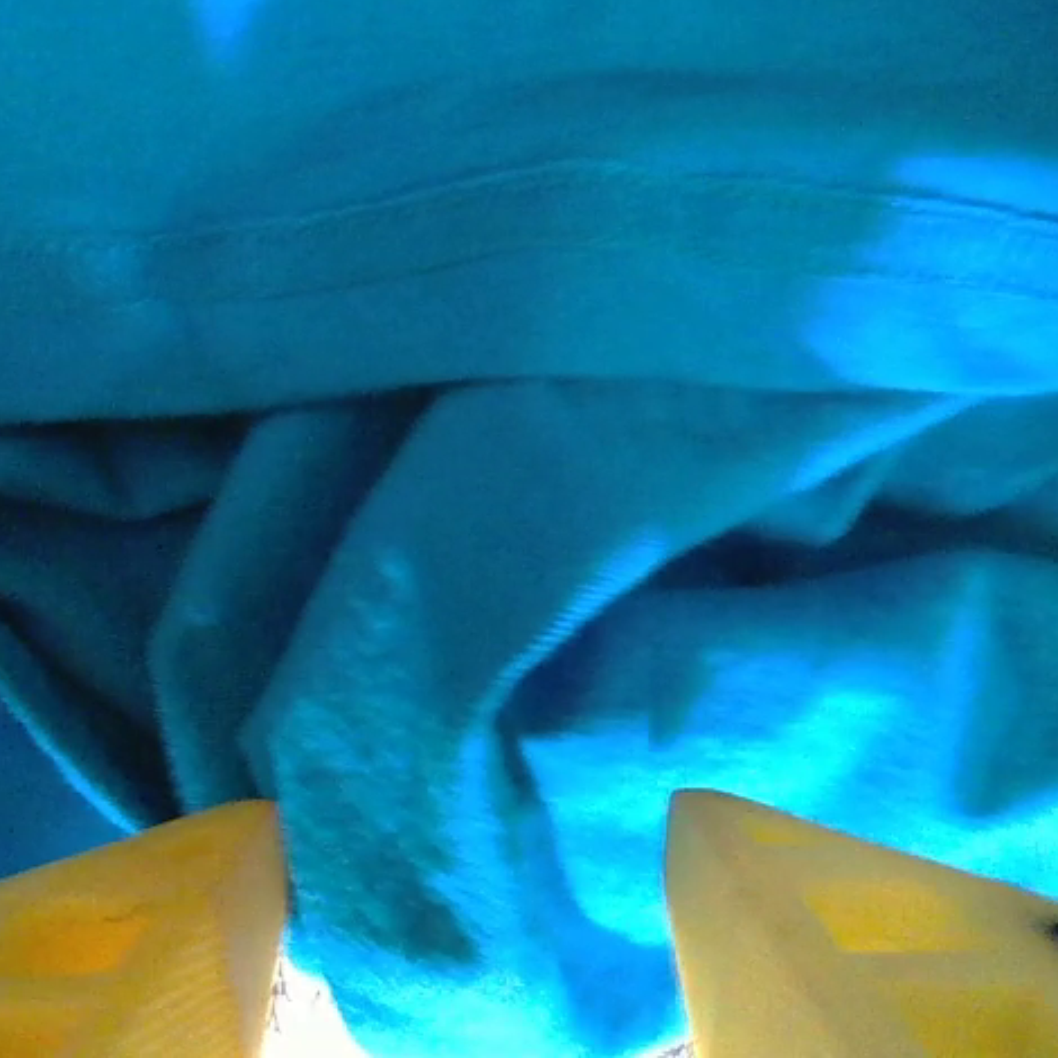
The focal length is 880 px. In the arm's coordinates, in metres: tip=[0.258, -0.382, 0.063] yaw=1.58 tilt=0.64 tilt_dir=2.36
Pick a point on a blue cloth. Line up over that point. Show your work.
Blue cloth: at (462, 417)
Where the gripper would land: (464, 833)
Error right in the picture ≈ -0.001 m
Error up in the picture ≈ 0.045 m
Picture right, in the arm's axes = (cos(yaw), sin(yaw)) = (cos(1.58), sin(1.58)) = (-0.009, 1.000)
Picture up, in the arm's axes = (-sin(yaw), cos(yaw)) = (-1.000, -0.009)
Move = error right × picture right + error up × picture up = -0.001 × (-0.009, 1.000) + 0.045 × (-1.000, -0.009) = (-0.045, -0.001) m
New position = tip + move = (0.258, -0.382) + (-0.045, -0.001) = (0.213, -0.383) m
Length of the move = √((-0.045)² + (-0.001)²) = 0.045 m
Already lined up (within 0.02 m)? 0.045 ≥ 0.02, so no
